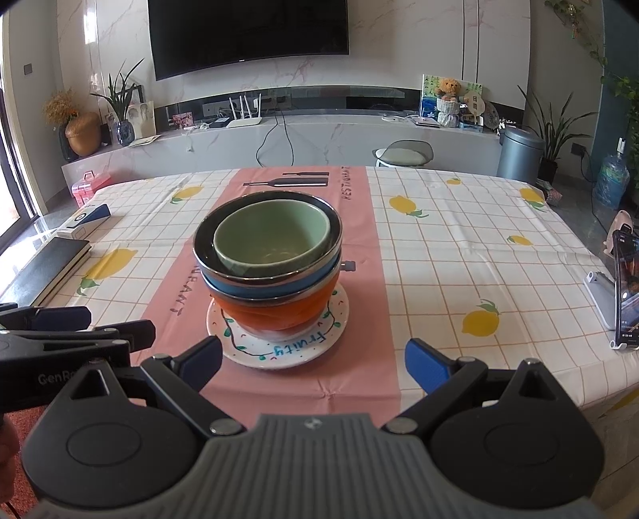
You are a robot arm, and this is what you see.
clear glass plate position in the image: Not visible.
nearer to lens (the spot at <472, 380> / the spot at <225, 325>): The spot at <472, 380>.
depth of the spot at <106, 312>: 32.8 centimetres.
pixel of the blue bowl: <276, 285>
